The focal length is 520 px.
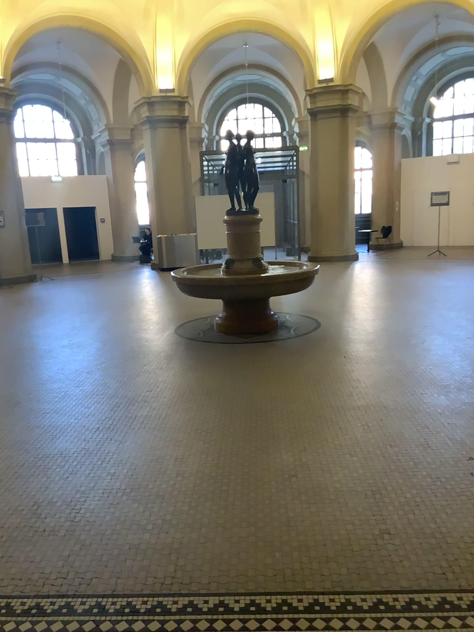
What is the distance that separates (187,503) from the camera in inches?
110

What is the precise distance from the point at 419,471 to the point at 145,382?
263 cm

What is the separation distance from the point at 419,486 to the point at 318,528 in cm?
68

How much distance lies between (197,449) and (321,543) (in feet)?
4.03

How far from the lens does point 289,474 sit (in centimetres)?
306

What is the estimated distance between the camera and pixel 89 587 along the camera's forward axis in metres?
2.18

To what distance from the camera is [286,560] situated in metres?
2.30

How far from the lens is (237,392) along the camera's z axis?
4484 millimetres

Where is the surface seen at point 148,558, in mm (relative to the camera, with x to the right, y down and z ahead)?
(-395, 1119, 2357)

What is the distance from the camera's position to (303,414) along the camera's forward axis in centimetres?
393

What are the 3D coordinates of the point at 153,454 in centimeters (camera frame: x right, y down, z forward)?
(-54, 94, 339)

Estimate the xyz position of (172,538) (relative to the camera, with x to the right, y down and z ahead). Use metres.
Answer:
(-0.30, 1.09, 2.50)

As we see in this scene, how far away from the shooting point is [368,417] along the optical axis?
3.81 meters

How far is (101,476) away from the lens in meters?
3.12

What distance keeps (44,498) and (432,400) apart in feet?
9.37

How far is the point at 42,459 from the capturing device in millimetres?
3383
